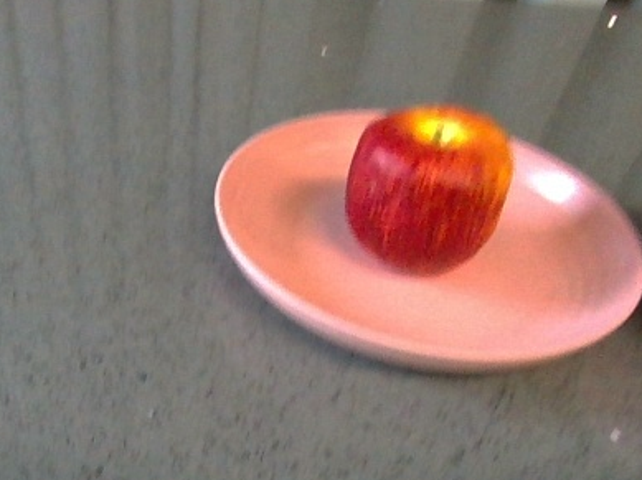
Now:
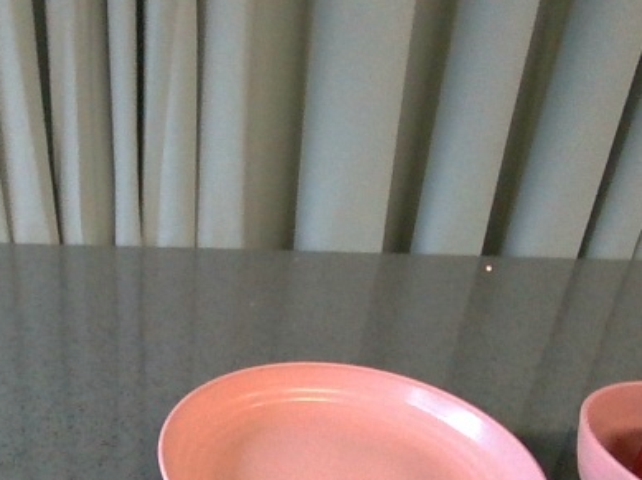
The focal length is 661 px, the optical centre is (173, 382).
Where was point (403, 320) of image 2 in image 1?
[497, 78]
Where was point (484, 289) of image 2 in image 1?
[601, 47]
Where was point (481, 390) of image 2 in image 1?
[575, 159]
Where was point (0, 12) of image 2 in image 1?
out of view
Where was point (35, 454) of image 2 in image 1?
[78, 197]
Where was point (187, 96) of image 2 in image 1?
out of view
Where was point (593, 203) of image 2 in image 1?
out of view
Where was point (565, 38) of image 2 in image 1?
out of view
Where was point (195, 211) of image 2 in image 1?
out of view
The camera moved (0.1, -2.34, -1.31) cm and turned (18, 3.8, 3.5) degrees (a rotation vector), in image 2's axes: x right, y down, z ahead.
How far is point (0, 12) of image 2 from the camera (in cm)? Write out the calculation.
In image 1: out of view, so can't triangulate
Estimated depth ~ 60.0 cm
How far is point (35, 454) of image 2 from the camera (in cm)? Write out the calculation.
In image 1: (78, 197)
Lens distortion: small
Without the rotation = (78, 197) rotated by (-18, -3.8, -3.5) degrees = (32, 416)
Parallax in y = 416 - 454 = -38 px
Pixels from centre = 416 - 382 = 34 px
Depth = (focal length * move down - pixels from centre * move ahead) / parallax = (661 * (-2.34) - 34 * (-1.31)) / (-38) = (-1546.74 - (-44.54)) / (-38) = -1502.2 / (-38) = 39.5 cm
